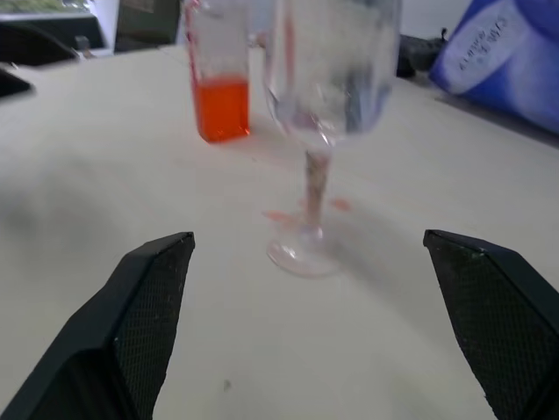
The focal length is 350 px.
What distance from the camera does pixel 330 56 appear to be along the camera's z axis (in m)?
0.18

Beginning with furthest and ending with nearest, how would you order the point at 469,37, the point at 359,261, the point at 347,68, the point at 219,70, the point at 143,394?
1. the point at 469,37
2. the point at 219,70
3. the point at 359,261
4. the point at 347,68
5. the point at 143,394

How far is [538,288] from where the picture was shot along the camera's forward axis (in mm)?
67

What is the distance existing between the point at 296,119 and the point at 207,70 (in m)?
0.19

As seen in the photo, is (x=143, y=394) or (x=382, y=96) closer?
(x=143, y=394)

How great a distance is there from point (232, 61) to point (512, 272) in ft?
1.14

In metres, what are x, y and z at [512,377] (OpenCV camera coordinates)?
(0.045, 0.033, 0.068)

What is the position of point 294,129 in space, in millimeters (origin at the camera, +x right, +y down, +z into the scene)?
(9, -48, 207)

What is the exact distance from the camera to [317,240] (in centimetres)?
27.5

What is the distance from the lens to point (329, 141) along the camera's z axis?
0.21m

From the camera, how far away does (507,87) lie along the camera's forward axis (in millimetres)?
440

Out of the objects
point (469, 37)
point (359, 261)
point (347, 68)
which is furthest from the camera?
point (469, 37)

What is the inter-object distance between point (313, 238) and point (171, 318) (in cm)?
19.9

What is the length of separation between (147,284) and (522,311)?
2.88 inches

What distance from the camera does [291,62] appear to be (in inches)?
7.26

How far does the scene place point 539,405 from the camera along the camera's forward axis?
64 mm

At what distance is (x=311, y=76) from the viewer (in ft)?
0.61

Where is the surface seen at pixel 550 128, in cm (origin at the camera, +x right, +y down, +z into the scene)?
(32.8, -9.9, 42.0)

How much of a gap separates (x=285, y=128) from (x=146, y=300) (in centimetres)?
16.0

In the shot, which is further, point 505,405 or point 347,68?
point 347,68

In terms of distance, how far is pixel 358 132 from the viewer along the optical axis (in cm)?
20.6

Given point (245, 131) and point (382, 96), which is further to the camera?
point (245, 131)

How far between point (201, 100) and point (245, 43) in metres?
0.07
